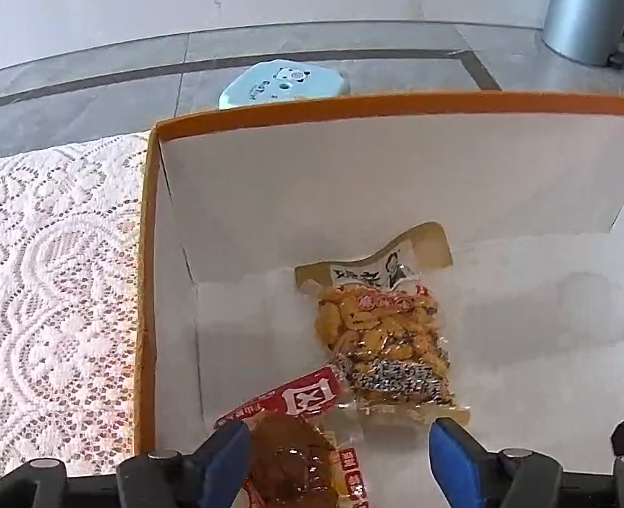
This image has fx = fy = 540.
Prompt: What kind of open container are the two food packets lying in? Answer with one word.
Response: Box

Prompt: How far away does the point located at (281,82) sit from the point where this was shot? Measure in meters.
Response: 0.971 m

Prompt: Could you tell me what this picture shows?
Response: Two clear-fronted food packets lie in an open box with a white inside and an orange-brown rim, beside a white lacy cloth, with dark gripper fingers with blue pads at the bottom edge.

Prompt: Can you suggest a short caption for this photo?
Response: Gripper over packaged snacks

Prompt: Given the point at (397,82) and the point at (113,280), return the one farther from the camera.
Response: the point at (397,82)

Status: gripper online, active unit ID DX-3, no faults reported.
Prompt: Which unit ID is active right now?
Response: The active unit ID is DX-3.

